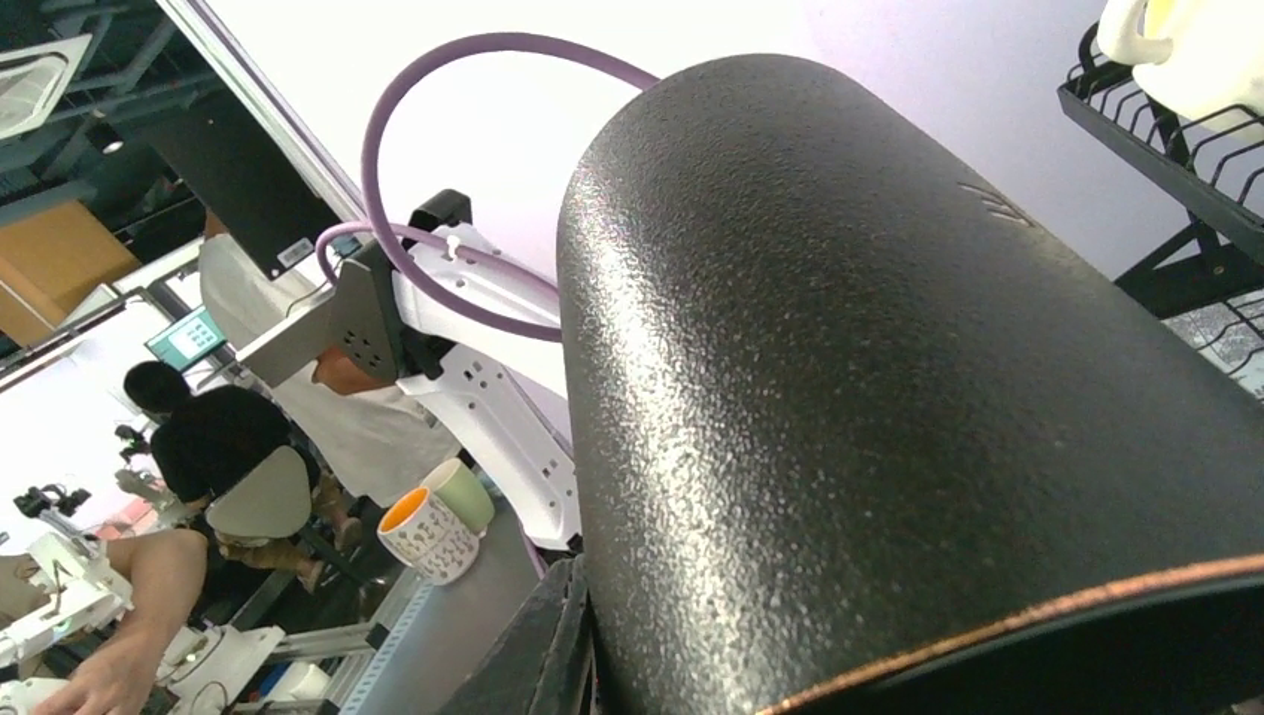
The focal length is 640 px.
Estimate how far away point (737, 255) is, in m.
0.084
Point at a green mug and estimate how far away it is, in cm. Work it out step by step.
Position in the image: (453, 484)
Endpoints: (436, 468), (490, 519)
Size in the image = √((490 - 436)² + (519 - 468)²) = 74 px
Physical size ≈ 11.4 cm
Distance = focal length · physical size / size in the image = 640 · 11.4 / 74 = 98.6 cm
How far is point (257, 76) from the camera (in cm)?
76.2
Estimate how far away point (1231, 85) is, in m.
0.296
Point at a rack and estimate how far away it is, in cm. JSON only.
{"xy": [1196, 282], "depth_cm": 50.4}
